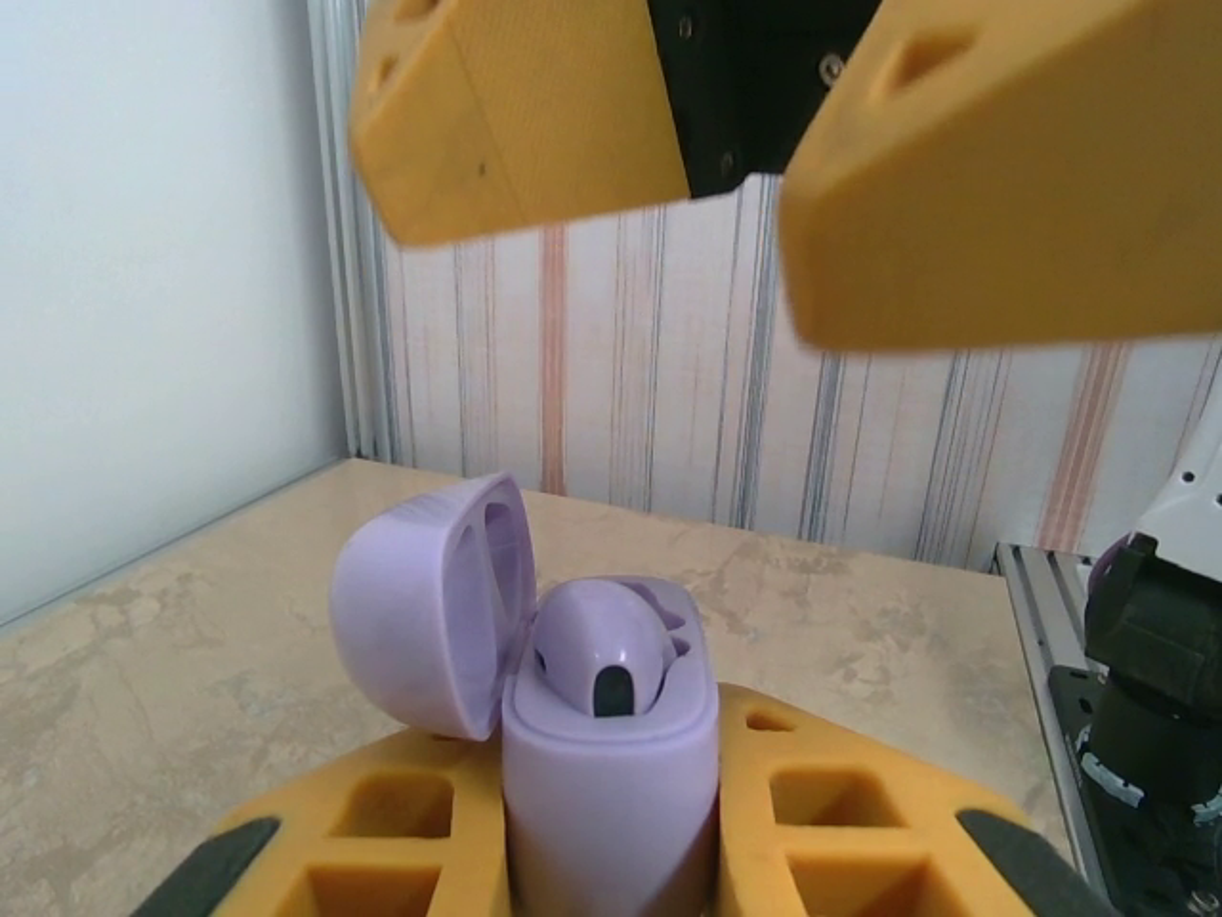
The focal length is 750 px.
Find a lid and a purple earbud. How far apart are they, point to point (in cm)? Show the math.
Lid: pixel (430, 608), depth: about 6.5 cm
Purple earbud: pixel (604, 661), depth: about 6.7 cm
Offset across the image: about 1.6 cm
Depth offset = 6.7 - 6.5 = 0.2 cm
Total distance = sqrt(offset across the image^2 + depth offset^2) = sqrt(1.6^2 + 0.2^2) = 1.6 cm
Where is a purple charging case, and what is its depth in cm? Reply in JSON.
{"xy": [608, 774], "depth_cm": 6.2}
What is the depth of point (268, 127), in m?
0.809
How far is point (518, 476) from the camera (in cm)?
90.4
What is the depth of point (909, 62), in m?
0.054
